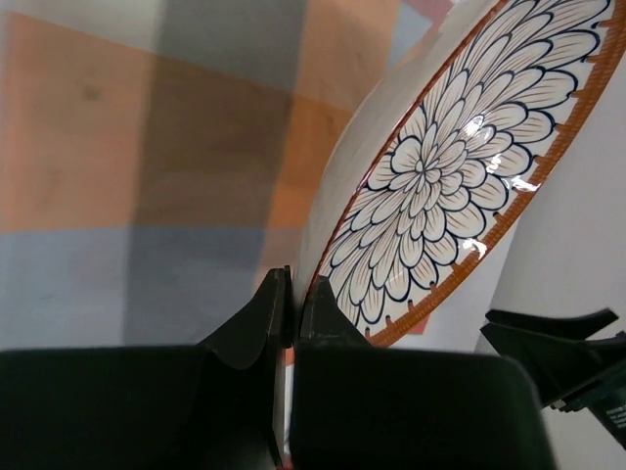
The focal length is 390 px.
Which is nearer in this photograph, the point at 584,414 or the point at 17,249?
the point at 17,249

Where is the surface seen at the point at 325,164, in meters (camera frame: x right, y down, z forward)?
(0.010, -0.062, 0.324)

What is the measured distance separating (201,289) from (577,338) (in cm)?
37.9

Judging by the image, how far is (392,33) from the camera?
0.33m

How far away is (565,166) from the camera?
70.9 centimetres

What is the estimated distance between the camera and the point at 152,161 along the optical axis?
231mm

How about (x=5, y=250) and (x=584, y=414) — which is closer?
(x=5, y=250)

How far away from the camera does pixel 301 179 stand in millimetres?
312

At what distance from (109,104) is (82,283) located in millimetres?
105

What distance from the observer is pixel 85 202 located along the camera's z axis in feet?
0.70

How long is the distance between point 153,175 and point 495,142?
0.647 feet

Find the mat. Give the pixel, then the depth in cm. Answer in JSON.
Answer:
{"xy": [148, 147], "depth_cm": 22.7}

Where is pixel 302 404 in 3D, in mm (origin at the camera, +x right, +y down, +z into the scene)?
(-1, 13, 31)

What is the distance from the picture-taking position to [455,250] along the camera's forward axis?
0.22m

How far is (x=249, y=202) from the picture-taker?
0.29m

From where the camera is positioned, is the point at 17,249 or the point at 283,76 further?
the point at 283,76

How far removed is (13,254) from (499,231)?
0.26 m

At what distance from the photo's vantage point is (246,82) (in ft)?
0.83
